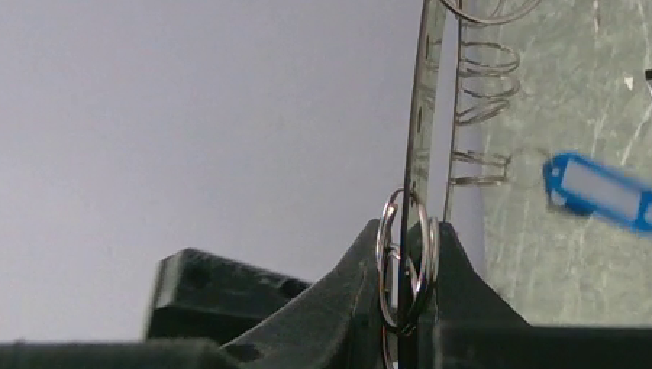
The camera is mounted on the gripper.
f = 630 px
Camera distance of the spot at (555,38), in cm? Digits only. 58.7
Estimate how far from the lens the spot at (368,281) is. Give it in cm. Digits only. 10.1
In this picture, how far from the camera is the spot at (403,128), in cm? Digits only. 80.9
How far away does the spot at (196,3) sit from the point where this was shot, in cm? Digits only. 76.3
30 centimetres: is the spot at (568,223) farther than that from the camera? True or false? True.
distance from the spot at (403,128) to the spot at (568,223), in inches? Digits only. 11.1
